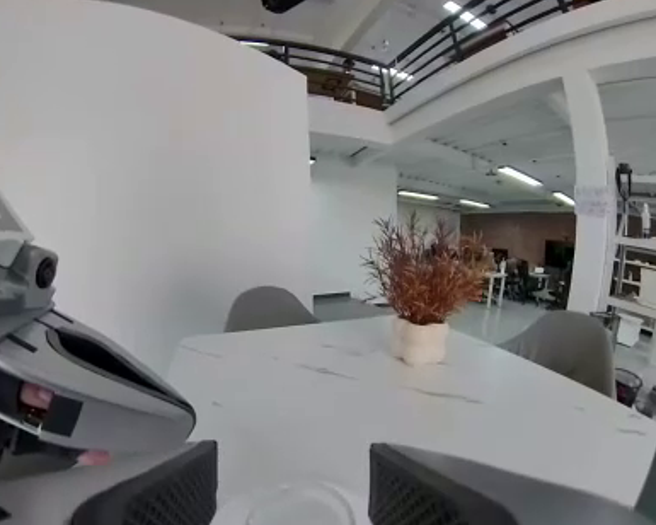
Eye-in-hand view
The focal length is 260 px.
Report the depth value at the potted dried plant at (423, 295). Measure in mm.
405 mm or so.
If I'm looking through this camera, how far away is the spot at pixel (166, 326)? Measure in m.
Somewhere near 1.046 m.
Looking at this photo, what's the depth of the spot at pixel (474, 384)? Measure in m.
Its depth is about 0.364 m.
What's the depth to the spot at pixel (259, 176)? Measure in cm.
The depth is 131.3 cm.
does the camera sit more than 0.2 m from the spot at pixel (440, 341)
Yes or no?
yes
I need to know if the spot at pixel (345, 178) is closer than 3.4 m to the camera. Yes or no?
no
